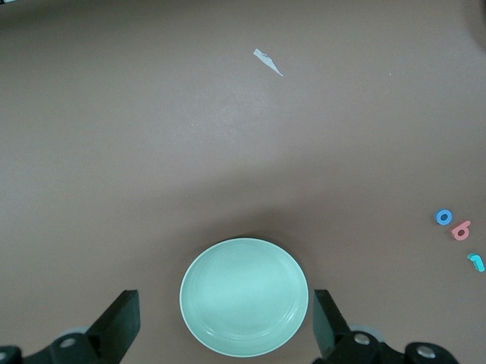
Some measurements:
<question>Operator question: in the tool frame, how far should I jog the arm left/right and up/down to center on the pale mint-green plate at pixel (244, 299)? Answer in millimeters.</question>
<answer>8 millimeters to the right, 147 millimeters down</answer>
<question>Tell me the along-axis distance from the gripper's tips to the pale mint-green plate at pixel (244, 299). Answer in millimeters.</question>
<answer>295 millimeters</answer>
